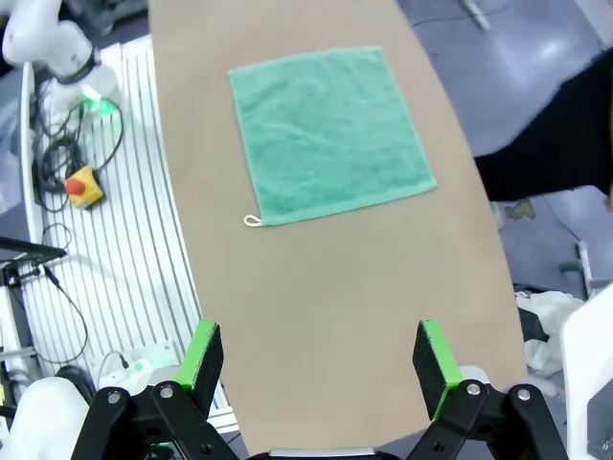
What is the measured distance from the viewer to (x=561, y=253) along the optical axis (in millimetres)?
1597

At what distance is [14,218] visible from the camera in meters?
0.654

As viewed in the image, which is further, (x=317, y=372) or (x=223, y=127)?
(x=223, y=127)

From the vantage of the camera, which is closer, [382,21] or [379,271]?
[379,271]

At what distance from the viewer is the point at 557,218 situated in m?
1.624

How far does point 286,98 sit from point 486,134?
4.757 ft

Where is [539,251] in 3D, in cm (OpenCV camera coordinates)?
(125.3, 7.6, 158.9)

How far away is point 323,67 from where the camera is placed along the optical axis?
668 millimetres

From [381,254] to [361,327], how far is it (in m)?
0.137

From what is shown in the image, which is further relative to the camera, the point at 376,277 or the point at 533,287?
the point at 533,287

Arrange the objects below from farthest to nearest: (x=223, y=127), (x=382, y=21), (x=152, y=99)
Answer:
(x=152, y=99), (x=382, y=21), (x=223, y=127)

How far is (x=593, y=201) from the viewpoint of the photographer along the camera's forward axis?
166.7 cm

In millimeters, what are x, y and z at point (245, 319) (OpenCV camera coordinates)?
(-110, 144, 593)

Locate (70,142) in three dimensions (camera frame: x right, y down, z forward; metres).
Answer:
(-0.609, -0.244, 0.720)

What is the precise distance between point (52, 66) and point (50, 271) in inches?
19.66

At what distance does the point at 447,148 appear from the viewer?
66.1cm

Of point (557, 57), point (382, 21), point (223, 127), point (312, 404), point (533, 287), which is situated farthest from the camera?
point (557, 57)

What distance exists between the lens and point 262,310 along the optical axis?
0.597 m

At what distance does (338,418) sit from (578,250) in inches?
72.83

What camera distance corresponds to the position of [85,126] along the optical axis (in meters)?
0.756

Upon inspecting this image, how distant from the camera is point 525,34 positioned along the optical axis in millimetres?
1820

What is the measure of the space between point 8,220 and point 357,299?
0.876 metres

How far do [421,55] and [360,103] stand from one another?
0.217 metres
